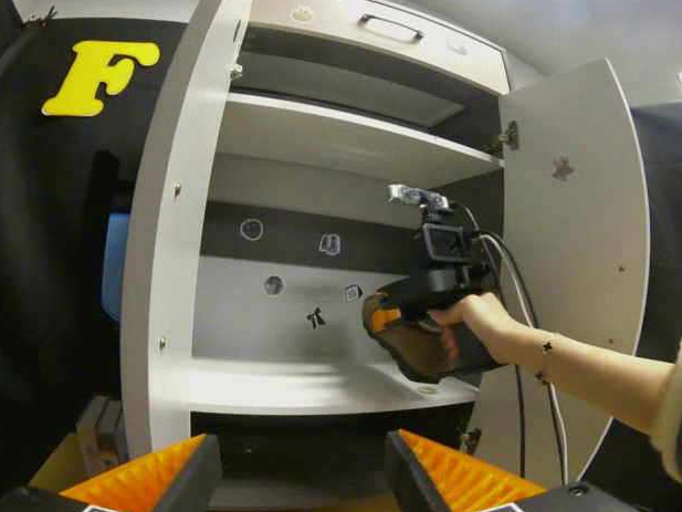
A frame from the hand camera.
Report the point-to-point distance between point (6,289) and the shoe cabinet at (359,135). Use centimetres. 86.9 cm
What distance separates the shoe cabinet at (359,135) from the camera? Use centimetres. 51.6 cm
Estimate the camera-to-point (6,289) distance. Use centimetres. 55.2 cm
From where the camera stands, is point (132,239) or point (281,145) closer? point (132,239)
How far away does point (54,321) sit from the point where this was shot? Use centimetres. 61.1 cm
